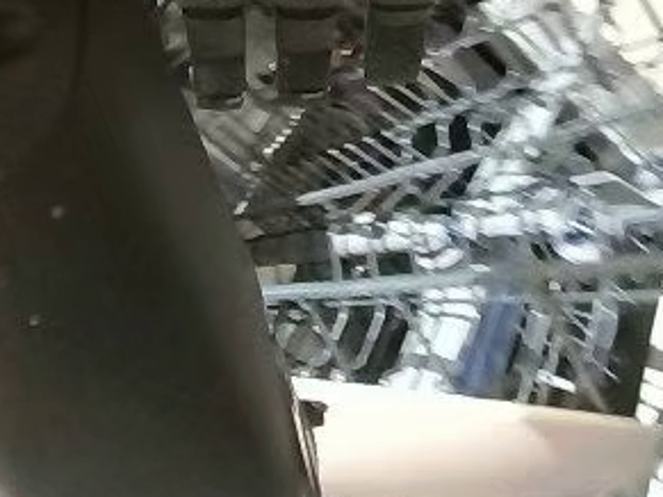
What's the z-distance of the surface at (x=313, y=42) from the camera?
6.2 inches
Straight-line distance, the surface at (x=251, y=443) to the surface at (x=185, y=331)?
0.9 inches
closer one? the surface at (x=370, y=21) / the surface at (x=146, y=393)
the surface at (x=146, y=393)
At what distance from the camera does the surface at (x=251, y=443) appear?
3.1 inches
How far away does the surface at (x=151, y=495) sit from the point where this was shot?
3.0 inches
